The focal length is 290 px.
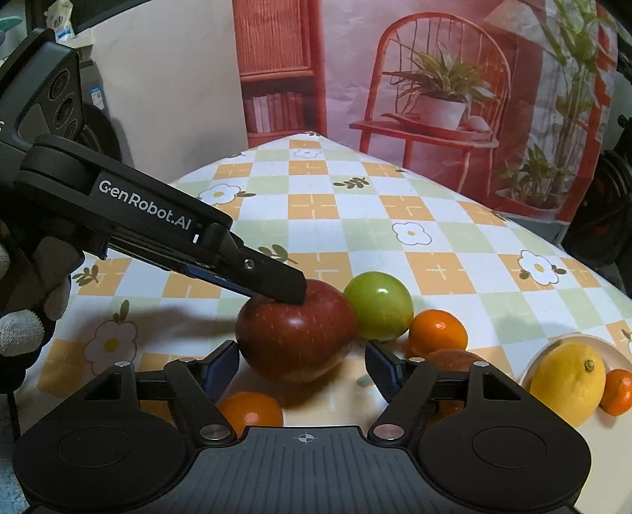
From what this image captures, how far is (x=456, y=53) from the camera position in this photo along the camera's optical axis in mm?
512

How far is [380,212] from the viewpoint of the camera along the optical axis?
0.316 meters

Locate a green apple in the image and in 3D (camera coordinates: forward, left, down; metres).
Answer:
[379, 304], at (0.174, -0.046, 0.017)

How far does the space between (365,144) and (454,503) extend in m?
0.820

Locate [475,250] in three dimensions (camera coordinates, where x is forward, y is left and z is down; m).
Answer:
(0.269, -0.179, -0.028)

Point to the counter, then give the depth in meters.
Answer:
[395, 213], 0.315 meters

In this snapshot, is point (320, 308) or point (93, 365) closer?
point (320, 308)

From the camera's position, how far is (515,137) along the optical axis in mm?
645

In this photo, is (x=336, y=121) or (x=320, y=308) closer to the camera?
(x=320, y=308)

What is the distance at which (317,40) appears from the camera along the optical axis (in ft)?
1.749

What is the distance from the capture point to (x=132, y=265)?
26.9 centimetres

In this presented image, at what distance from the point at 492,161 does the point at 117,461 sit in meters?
0.990

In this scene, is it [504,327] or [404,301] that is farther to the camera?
[504,327]

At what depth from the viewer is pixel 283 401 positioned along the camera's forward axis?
171 mm

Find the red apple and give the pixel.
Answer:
[297, 329]

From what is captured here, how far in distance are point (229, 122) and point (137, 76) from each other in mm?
440

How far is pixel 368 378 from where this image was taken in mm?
180

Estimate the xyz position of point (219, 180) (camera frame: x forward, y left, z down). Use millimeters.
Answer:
(389, 118, -135)

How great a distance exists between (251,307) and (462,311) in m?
0.173

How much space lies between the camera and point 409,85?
60.0 centimetres
